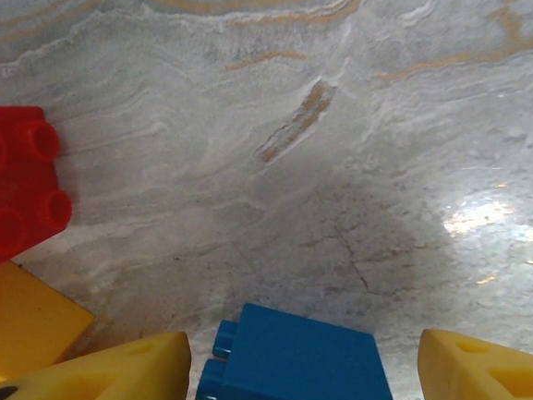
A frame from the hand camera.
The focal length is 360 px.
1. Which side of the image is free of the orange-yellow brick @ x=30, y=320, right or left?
right
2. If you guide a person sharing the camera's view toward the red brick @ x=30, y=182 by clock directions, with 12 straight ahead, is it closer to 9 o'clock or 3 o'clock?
9 o'clock
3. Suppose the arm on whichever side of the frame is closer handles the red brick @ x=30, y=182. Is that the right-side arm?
no
